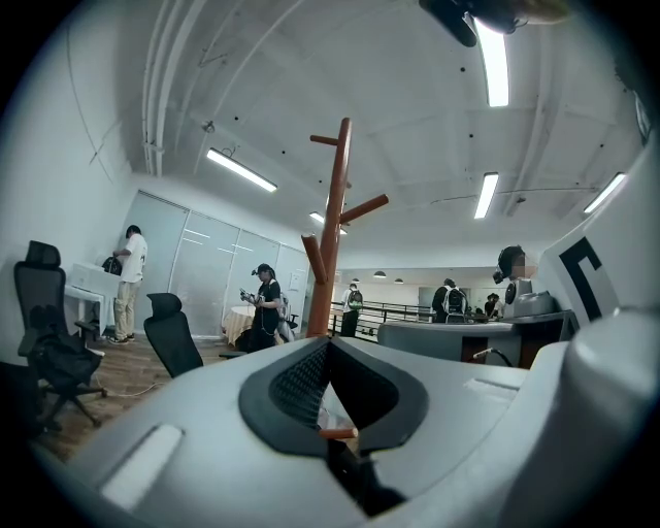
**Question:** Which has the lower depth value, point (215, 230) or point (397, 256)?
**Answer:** point (215, 230)

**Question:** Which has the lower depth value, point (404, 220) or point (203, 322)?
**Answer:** point (203, 322)

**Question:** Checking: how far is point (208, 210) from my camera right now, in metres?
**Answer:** 2.58

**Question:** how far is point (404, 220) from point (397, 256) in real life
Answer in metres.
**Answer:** 1.14

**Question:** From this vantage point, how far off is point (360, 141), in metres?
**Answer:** 2.26

